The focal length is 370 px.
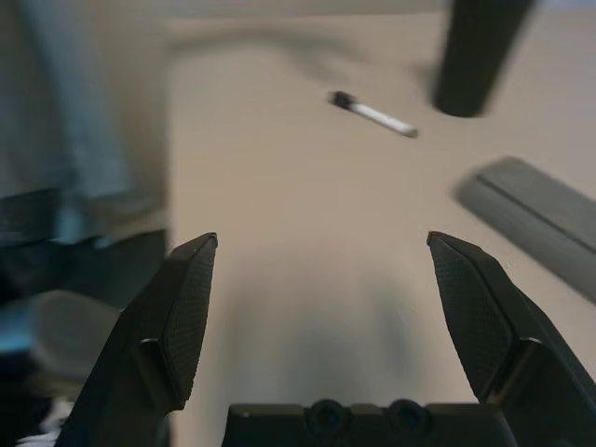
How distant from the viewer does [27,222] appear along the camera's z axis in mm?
979

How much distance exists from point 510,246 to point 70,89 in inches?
37.27

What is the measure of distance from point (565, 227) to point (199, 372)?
0.241 m

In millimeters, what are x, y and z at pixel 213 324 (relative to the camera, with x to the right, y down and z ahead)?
(-47, 59, 215)

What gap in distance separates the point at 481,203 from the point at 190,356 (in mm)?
251

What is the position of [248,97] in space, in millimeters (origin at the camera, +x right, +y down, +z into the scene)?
(-53, -149, 430)

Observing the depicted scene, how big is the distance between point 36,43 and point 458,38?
36.42 inches

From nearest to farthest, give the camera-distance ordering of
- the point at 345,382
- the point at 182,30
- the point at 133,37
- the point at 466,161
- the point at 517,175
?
1. the point at 345,382
2. the point at 517,175
3. the point at 466,161
4. the point at 182,30
5. the point at 133,37

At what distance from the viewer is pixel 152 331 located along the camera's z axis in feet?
0.262

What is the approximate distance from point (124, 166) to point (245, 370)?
0.956 m

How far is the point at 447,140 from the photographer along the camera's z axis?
1.195ft

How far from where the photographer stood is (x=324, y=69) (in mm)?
497

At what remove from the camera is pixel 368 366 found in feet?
0.644

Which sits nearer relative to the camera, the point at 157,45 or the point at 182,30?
the point at 182,30

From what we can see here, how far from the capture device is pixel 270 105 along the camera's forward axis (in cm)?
41.5

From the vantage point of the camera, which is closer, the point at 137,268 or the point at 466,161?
the point at 466,161

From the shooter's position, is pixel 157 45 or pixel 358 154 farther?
pixel 157 45

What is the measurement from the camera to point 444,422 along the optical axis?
0.060 metres

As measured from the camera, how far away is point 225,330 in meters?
0.212

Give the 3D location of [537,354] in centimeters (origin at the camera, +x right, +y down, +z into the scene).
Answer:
(5.1, 2.7, 7.5)

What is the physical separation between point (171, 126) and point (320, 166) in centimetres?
16.2

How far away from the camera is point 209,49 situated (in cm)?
54.2

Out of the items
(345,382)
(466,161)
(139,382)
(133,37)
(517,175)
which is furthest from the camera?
(133,37)
